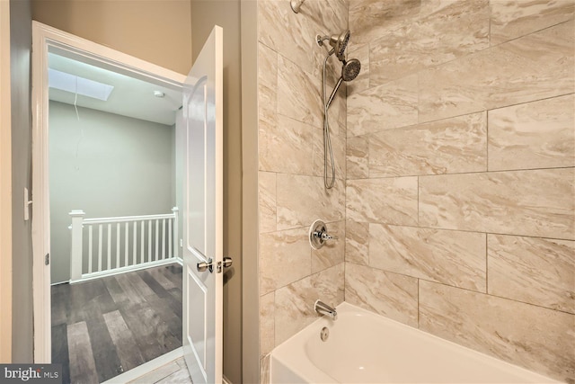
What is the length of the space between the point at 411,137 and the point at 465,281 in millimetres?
840

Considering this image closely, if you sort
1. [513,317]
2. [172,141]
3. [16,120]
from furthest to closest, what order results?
[172,141] > [513,317] > [16,120]

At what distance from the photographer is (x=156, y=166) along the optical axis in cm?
431

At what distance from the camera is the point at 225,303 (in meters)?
1.28

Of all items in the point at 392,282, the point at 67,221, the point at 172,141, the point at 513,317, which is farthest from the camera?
the point at 172,141

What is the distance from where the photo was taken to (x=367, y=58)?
150 centimetres

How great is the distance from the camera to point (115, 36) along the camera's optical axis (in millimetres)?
1296

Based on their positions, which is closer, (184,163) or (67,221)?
(184,163)

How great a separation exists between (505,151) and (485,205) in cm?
27

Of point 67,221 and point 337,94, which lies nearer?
point 337,94

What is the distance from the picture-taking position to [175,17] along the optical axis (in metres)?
1.54

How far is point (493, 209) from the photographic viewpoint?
108 centimetres

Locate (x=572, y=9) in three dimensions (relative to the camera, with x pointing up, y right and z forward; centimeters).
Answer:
(76, 119, 91)

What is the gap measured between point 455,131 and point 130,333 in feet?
9.78

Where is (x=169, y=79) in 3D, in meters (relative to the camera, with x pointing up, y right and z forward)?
(0.78, -0.82, 1.50)

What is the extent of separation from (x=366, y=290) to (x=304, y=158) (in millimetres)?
1021

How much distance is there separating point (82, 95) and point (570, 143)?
4852 mm

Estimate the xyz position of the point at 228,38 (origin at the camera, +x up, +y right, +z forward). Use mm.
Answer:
(875, -335, 1239)

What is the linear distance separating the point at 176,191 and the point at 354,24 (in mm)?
3967

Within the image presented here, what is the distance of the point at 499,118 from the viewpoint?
41.8 inches

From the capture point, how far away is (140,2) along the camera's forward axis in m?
1.37

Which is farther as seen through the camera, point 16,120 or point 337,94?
point 337,94

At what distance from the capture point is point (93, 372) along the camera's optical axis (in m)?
1.57
